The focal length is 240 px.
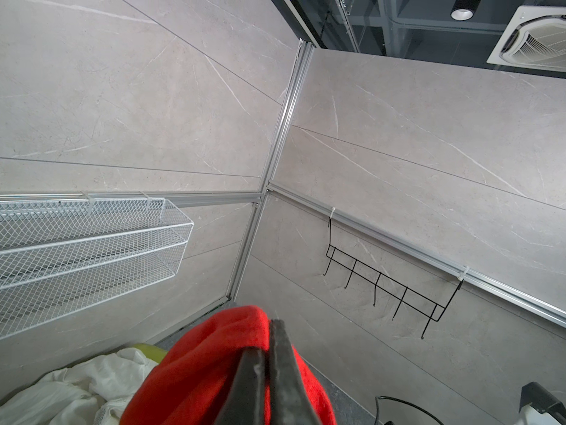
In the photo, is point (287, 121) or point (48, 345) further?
point (287, 121)

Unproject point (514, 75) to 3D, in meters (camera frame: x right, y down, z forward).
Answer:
(0.550, -0.306, 0.591)

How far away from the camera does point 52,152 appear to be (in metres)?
0.343

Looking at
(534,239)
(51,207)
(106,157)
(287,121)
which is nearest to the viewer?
(51,207)

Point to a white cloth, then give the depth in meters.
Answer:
(76, 390), 0.432 meters

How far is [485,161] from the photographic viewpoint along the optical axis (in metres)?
0.628

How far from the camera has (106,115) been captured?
1.260 ft

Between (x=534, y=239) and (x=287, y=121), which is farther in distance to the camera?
(x=287, y=121)

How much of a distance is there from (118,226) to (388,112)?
0.759 m

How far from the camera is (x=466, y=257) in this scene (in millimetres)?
662

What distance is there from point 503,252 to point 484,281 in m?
0.080

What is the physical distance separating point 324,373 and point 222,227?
0.600 metres

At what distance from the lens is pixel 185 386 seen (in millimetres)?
82

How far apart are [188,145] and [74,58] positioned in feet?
0.830

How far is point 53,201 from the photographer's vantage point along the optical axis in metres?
0.350

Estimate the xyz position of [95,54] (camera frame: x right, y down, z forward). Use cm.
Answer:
(-29.0, -22.7, 33.9)

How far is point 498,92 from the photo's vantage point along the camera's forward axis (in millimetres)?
606

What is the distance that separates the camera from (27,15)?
0.267 metres
